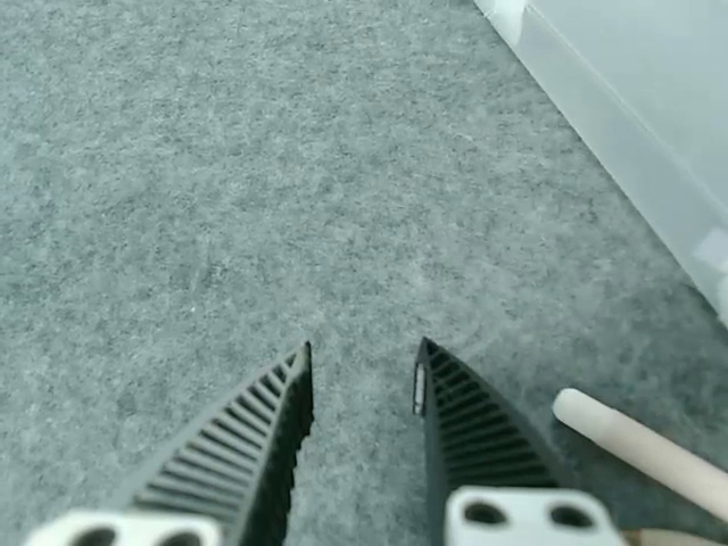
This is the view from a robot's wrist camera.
**What distance is the point at (6, 223) from the camera at? Measure in centimetres.**
Estimated at 23.1 centimeters.

**Depth to the point at (470, 197), please. Measure in centimetres.**
I'd estimate 20.7 centimeters.

**Need to know if the point at (594, 345) is further from the camera than the point at (312, 57). Yes or no?**
No.

**how far away is the point at (312, 57) from the point at (6, 223)
Measure in centimetres.**
approx 16.1 centimeters

